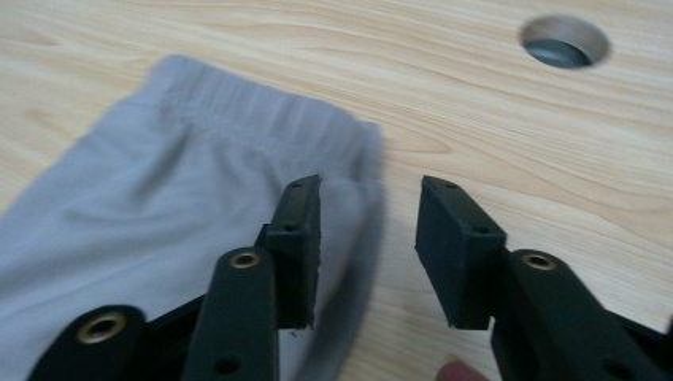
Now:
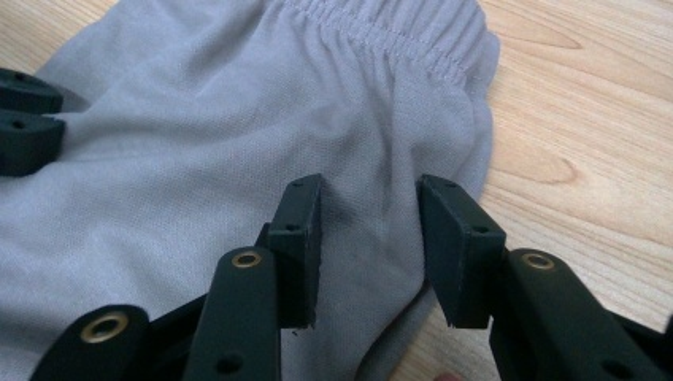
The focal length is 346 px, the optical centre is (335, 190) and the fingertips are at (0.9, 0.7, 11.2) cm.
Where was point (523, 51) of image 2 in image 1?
[400, 161]
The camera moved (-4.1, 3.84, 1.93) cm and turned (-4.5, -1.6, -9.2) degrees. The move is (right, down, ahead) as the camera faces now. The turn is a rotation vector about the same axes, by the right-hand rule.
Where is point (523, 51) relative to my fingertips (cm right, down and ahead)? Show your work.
In image 1: (400, 161)
Lens distortion: small
Corrected for the turn = (400, 161) rotated by (4.5, 1.6, 9.2) degrees = (417, 145)
Disparity in x = 417 − 523 = -106 px
Pixels from centre = 417 − 335 = 82 px
Depth = (focal length × move right − pixels from centre × move ahead) / disparity = (346 × (-4.1) − 82 × 1.93) / (-106) = (-1418.6 − 158.26) / (-106) = -1576.86 / (-106) = 14.9 cm
Right of the camera = (x − centre x) × depth / focal length = (523 − 335) × 14.9 / 346 = 8.1 cm
Down from the camera = (y − centre y) × depth / focal length = (51 − 190) × 14.9 / 346 = -6.0 cm
Offset = (right, down, depth) − fingertips = (8.1, -6.0, 14.9) − (0.9, 0.7, 11.2) = (7.2, -6.7, 3.7) cm
Is that point where the fingertips would close? no
